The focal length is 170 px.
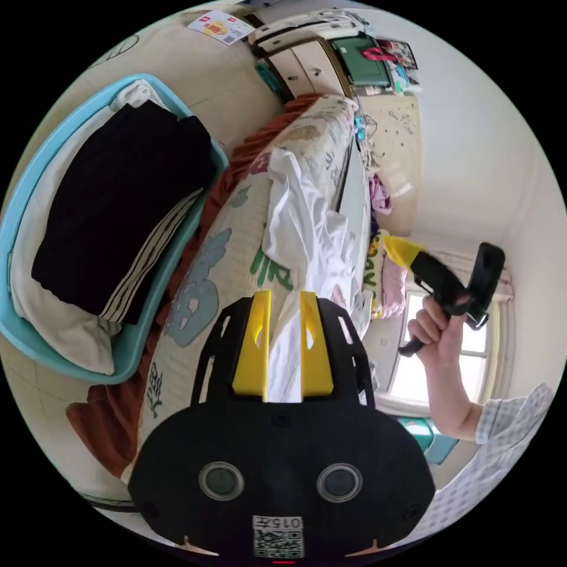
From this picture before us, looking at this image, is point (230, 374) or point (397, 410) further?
point (397, 410)

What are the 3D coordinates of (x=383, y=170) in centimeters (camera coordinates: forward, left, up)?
(112.2, -89.9, 108.6)

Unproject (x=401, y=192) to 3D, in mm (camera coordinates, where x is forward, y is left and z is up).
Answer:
(1286, -1196, 994)

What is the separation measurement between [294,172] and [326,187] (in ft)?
0.42

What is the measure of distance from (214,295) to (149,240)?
169 mm

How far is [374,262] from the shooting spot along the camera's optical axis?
1266 millimetres

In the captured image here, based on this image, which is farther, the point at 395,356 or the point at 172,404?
the point at 395,356

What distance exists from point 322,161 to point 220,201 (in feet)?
0.83

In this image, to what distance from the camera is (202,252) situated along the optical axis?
0.19m

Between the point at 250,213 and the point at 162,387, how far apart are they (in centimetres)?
22.9

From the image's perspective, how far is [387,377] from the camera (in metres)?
1.33

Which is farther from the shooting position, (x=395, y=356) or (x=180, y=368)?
(x=395, y=356)

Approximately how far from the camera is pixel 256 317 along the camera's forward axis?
95 millimetres

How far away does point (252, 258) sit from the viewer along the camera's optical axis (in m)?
0.18

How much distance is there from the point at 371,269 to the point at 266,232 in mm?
1295

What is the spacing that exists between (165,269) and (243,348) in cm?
24.1

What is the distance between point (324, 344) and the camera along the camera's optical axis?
79 mm

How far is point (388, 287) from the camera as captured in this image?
46.36 inches

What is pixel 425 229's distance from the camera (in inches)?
63.71

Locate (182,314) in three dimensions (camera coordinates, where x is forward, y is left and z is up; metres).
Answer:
(0.157, 0.110, -0.027)

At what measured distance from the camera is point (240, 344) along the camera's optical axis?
0.08 metres

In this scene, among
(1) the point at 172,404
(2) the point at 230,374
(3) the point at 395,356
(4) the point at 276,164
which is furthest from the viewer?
(3) the point at 395,356

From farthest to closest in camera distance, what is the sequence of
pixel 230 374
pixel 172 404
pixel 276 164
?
pixel 276 164 > pixel 172 404 > pixel 230 374
